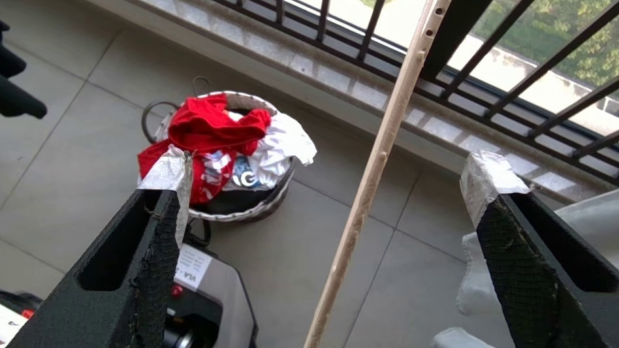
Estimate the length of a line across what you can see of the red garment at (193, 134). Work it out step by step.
True size ≈ 19.6 cm
Edges: (173, 116), (232, 168)
Size in the image = √((232 − 173)² + (168 − 116)²) = 79 px
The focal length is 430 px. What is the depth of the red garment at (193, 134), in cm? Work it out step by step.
Depth = focal length × true size / size in the image = 430 × 19.6 / 79 = 106.7 cm
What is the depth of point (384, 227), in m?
1.414
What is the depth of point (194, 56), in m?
1.555
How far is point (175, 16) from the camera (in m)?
1.291
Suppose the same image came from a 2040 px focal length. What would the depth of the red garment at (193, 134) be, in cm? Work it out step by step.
Depth = focal length × true size / size in the image = 2040 × 19.6 / 79 = 506.1 cm
